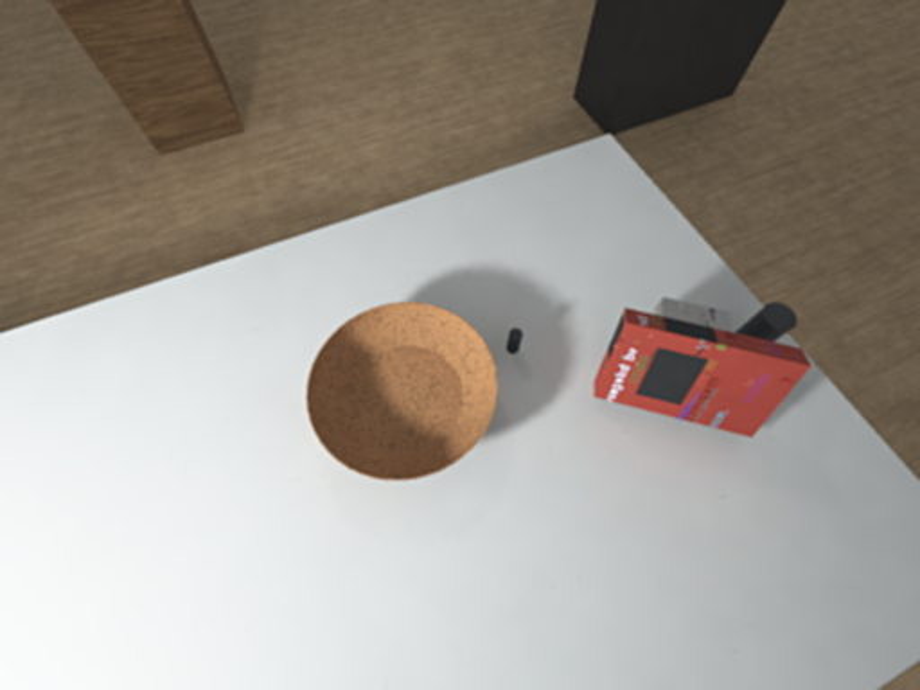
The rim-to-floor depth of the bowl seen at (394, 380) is 3.5 cm.
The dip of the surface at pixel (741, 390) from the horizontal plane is 66 deg.
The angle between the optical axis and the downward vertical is 27 deg.
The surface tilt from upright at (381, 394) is 90 deg.
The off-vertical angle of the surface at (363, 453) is 50 deg.
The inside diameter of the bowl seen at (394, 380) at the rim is 16.8 cm.
